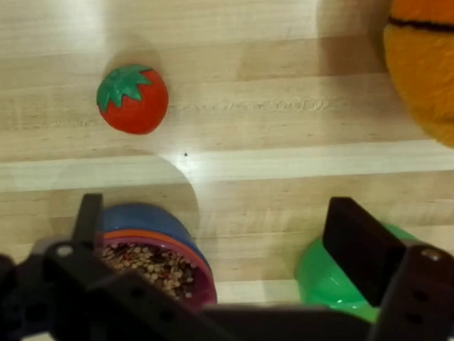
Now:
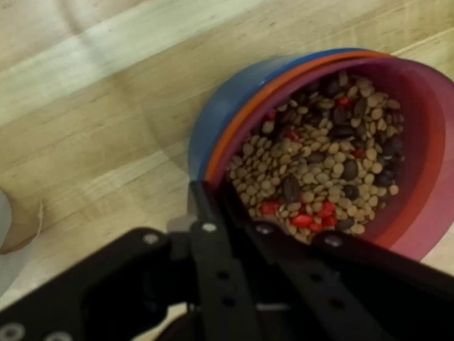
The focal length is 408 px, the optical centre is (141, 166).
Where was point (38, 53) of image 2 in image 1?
[6, 162]
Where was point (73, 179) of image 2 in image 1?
[4, 240]
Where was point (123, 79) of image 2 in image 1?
[60, 195]
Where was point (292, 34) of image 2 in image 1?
[175, 205]
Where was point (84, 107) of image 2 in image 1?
[27, 201]
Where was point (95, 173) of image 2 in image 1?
[21, 241]
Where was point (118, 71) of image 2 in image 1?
[57, 189]
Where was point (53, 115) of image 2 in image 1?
[3, 200]
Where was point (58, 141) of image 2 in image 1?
[1, 215]
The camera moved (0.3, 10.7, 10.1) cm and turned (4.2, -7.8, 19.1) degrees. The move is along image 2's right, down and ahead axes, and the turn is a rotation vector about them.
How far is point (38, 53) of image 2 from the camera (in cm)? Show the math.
Same point in image 1: (6, 162)
Lens distortion: small
Corrected for the turn = (6, 162) rotated by (-4.2, 7.8, -19.1) degrees = (75, 225)
Shift in y = 225 - 53 = 172 px
Pixels from centre = 225 - 166 = 59 px
Depth = (focal length * move down - pixels from centre * move ahead) / shift = (408 * 10.7 - 59 * 10.1) / 172 = (4365.6 - 595.9) / 172 = 3769.7 / 172 = 21.9 cm
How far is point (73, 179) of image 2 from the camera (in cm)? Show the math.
Same point in image 1: (4, 240)
Lens distortion: small
Corrected for the turn = (4, 240) rotated by (-4.2, 7.8, -19.1) degrees = (96, 300)
Shift in y = 300 - 179 = 121 px
Pixels from centre = 300 - 166 = 134 px
Depth = (focal length * move down - pixels from centre * move ahead) / shift = (408 * 10.7 - 134 * 10.1) / 121 = (4365.6 - 1353.4) / 121 = 3012.2 / 121 = 24.9 cm
